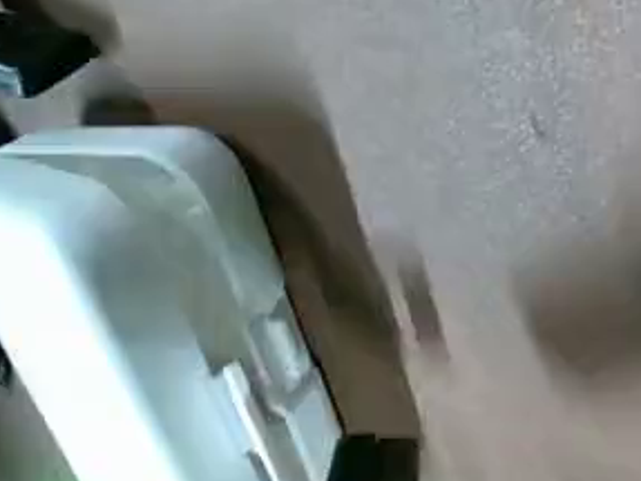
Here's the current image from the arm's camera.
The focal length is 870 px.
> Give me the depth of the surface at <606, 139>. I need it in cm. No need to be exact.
13 centimetres
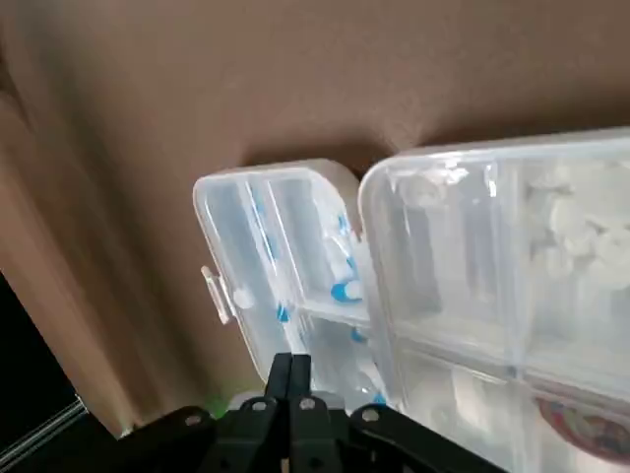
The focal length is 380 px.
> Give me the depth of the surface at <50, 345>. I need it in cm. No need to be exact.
98 centimetres
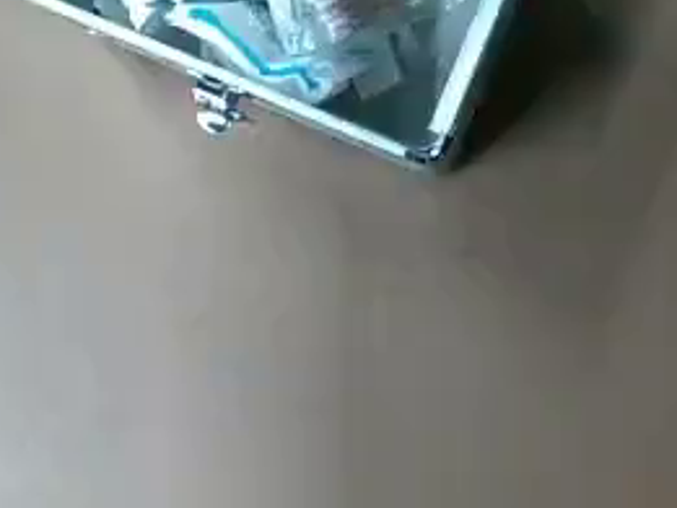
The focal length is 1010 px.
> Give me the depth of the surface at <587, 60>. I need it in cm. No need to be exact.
63 centimetres
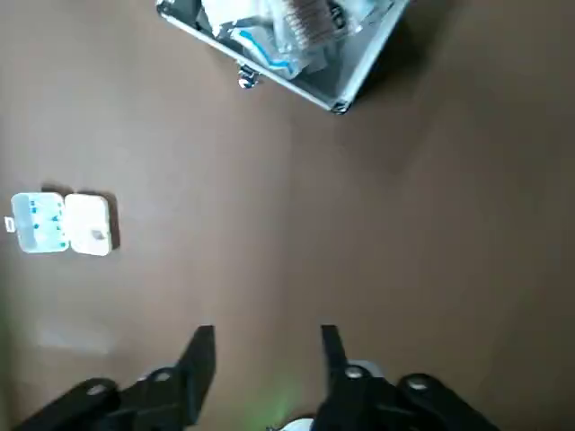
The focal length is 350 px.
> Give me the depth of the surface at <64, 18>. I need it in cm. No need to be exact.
52 centimetres
